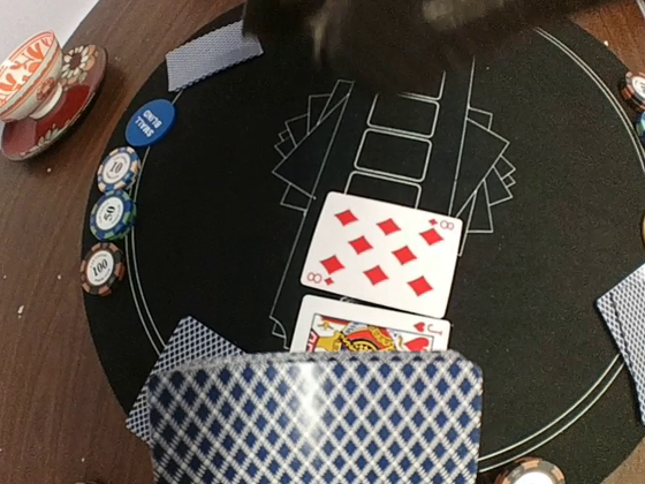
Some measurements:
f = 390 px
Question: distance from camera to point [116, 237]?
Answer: approximately 10.1 inches

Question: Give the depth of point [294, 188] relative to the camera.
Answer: approximately 9.8 inches

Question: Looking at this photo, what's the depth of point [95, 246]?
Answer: approximately 10.1 inches

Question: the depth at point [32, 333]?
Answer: approximately 9.9 inches

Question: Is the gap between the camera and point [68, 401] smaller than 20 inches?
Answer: yep

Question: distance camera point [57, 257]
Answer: approximately 10.7 inches

